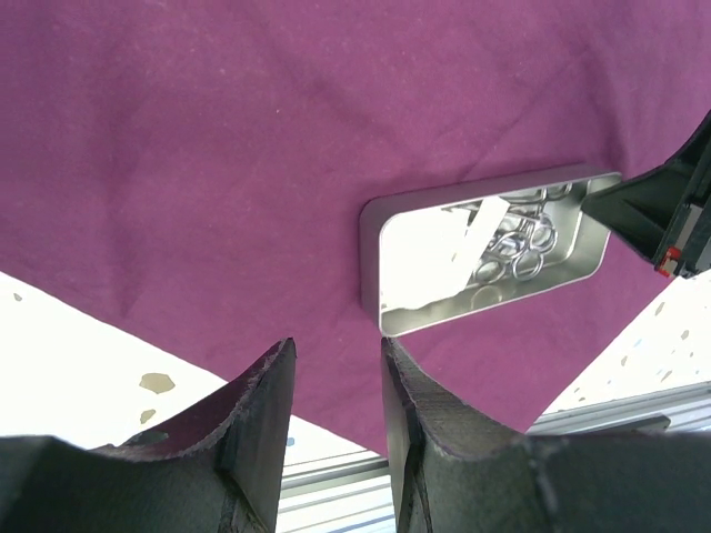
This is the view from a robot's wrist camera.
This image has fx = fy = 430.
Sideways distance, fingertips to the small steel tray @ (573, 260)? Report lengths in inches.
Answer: right 7.4 in
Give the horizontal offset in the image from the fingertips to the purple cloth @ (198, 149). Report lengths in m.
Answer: left 0.073 m
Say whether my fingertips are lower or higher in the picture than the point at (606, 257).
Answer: lower
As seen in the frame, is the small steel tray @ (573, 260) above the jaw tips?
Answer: yes
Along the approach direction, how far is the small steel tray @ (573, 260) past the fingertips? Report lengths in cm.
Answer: approximately 16.7 cm
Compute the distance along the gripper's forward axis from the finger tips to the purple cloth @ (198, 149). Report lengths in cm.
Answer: approximately 10.8 cm
